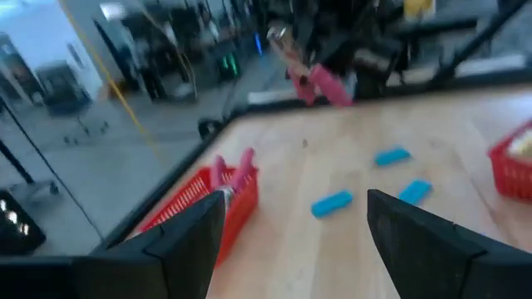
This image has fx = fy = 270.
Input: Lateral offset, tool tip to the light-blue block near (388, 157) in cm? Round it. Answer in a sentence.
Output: Seen from the wrist camera, the light-blue block near (388, 157) is offset from the fingertips by 18 cm right.
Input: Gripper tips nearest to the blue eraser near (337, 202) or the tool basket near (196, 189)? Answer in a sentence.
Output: For the blue eraser near (337, 202) versus the tool basket near (196, 189), the item nearer the tool tip is the blue eraser.
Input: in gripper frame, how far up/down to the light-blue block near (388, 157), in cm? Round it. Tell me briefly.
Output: The gripper should go 10 cm down.
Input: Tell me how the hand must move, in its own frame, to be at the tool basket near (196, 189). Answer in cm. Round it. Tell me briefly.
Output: Shift 12 cm left, 14 cm down and 28 cm forward.
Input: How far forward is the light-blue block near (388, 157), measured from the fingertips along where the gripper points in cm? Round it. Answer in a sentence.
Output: Moving straight along its axis, the tool tip reaches the level of the light-blue block near (388, 157) after 30 cm.
